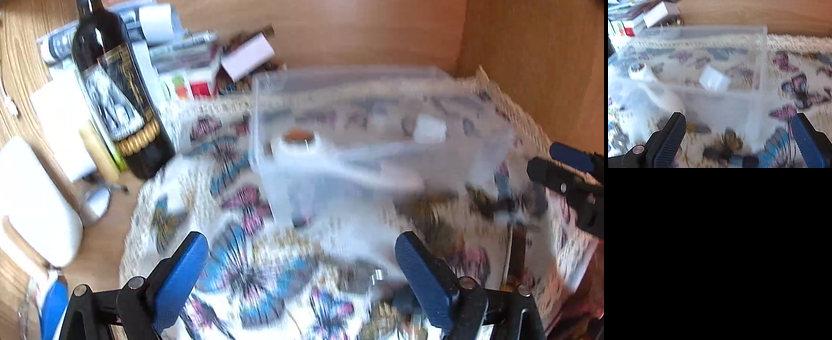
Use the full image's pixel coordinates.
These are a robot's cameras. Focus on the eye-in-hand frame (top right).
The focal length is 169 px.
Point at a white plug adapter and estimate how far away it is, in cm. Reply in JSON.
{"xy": [713, 79], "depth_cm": 22.9}
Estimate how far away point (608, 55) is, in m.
0.335
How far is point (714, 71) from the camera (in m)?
0.231
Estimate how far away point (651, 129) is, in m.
0.205
